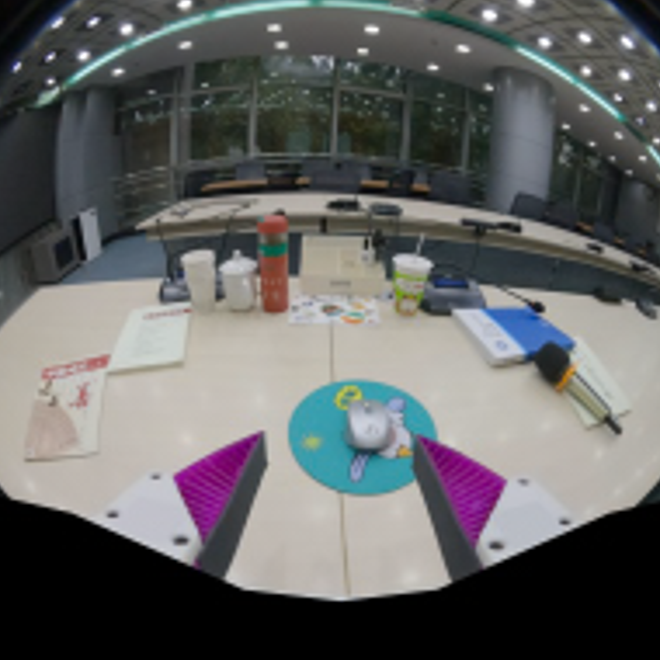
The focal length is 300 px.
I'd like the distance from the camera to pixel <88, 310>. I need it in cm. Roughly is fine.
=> 70
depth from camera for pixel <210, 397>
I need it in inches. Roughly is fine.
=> 19
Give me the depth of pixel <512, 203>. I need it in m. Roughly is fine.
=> 3.30
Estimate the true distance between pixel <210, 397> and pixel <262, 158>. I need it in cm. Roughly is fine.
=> 514
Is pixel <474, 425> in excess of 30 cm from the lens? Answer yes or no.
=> Yes
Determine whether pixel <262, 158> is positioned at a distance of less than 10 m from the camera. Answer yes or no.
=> Yes
